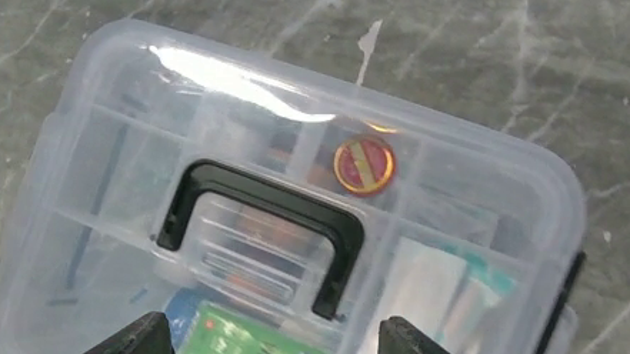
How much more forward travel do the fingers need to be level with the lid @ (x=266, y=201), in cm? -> About 7.1 centimeters
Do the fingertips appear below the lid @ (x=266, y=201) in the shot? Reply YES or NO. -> YES
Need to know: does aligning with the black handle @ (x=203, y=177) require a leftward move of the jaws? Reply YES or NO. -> YES
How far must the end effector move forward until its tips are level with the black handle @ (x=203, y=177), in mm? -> About 85 millimeters
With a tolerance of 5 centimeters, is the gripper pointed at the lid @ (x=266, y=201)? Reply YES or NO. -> YES
